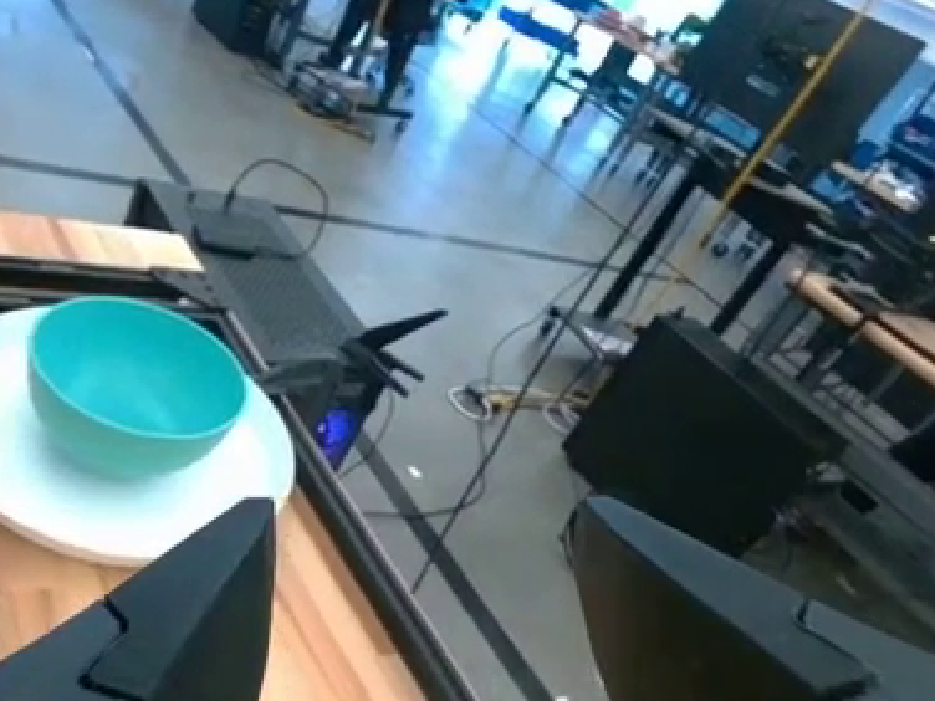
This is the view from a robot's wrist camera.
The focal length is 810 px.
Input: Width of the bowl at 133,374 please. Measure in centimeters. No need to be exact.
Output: approximately 15 cm
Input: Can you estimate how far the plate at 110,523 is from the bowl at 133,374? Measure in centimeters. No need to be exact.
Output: approximately 14 cm
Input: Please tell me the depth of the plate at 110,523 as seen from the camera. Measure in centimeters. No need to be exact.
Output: approximately 51 cm
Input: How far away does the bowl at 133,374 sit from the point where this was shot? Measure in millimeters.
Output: approximately 611 mm
